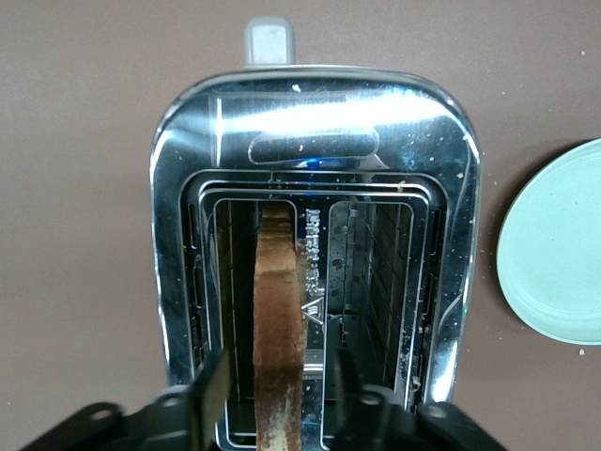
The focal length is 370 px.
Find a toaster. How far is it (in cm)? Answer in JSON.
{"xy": [368, 154], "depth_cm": 15.2}
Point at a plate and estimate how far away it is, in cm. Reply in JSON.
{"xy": [549, 240], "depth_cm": 34.1}
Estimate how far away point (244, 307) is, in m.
0.203
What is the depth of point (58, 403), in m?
0.423
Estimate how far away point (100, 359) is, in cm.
40.4
